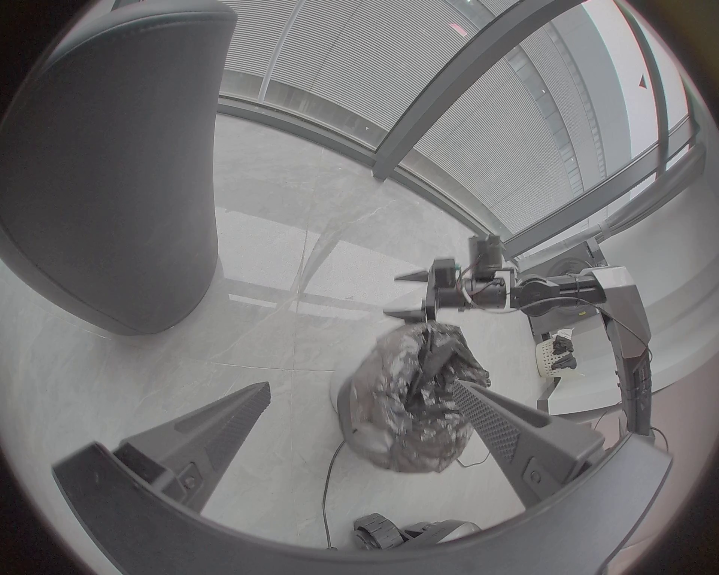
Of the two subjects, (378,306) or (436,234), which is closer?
(378,306)

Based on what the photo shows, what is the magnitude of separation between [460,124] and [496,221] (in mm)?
909

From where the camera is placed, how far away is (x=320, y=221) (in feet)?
1.921

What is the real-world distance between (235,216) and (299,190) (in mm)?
237

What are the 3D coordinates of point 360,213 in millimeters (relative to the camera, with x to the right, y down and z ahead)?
(2, -282, 696)

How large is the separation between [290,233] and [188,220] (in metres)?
0.353

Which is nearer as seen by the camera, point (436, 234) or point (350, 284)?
point (350, 284)

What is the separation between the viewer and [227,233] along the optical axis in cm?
41.8

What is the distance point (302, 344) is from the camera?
0.425 metres

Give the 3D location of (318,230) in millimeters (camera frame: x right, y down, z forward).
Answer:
(-124, -177, 567)

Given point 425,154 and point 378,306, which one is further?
point 425,154

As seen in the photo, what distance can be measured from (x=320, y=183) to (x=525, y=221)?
165.7 centimetres

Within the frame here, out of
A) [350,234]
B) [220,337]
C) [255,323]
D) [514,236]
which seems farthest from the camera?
[514,236]

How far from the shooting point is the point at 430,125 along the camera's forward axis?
2.032 feet

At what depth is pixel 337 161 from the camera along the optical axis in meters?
0.764

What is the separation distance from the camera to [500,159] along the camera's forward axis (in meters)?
0.826

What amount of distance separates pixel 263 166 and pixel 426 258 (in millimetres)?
727

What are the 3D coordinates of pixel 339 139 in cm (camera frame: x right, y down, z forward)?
(-9.4, -70.7, 77.4)

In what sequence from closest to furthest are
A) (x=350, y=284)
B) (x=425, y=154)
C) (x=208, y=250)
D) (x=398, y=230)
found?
(x=208, y=250) < (x=350, y=284) < (x=398, y=230) < (x=425, y=154)

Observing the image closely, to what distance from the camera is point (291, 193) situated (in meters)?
0.566

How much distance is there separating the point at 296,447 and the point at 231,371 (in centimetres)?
20.7

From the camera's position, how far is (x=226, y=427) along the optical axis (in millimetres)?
53

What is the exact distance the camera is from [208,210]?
0.711 feet
